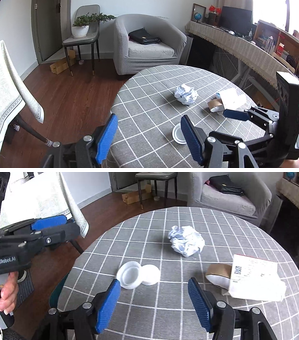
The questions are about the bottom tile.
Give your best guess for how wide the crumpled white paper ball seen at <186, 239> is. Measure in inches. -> Approximately 2.4 in.
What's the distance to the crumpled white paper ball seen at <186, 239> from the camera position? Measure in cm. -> Approximately 19.2 cm.
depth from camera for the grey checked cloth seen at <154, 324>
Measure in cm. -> Approximately 13.1 cm.
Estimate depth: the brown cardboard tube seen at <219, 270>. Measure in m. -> Approximately 0.150 m.
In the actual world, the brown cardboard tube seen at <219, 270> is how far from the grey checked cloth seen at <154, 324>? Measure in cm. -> Approximately 10.6 cm.
